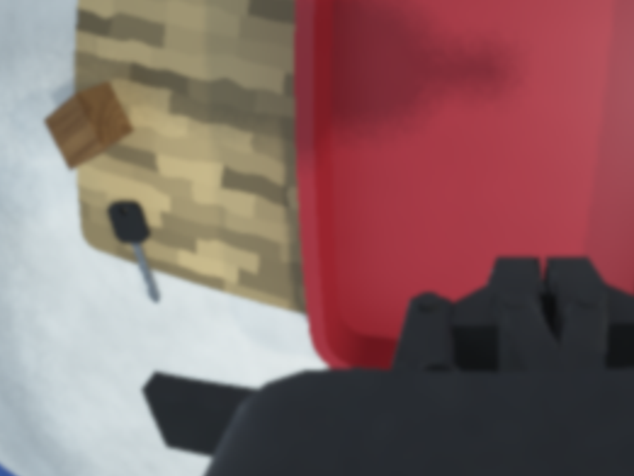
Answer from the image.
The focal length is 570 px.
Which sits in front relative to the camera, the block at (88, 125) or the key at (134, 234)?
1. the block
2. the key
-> 1. the block
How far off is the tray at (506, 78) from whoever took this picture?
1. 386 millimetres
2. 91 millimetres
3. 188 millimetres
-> 3. 188 millimetres
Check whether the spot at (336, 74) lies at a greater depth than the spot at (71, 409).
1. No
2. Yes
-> 1. No
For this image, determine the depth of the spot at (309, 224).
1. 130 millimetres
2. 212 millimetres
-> 2. 212 millimetres
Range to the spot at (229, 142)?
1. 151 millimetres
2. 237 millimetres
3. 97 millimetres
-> 2. 237 millimetres
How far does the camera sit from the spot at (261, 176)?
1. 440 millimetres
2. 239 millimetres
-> 2. 239 millimetres
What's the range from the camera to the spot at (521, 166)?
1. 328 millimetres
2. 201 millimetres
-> 2. 201 millimetres
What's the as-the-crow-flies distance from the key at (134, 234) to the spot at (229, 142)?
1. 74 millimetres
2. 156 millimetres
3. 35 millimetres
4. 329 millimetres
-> 1. 74 millimetres
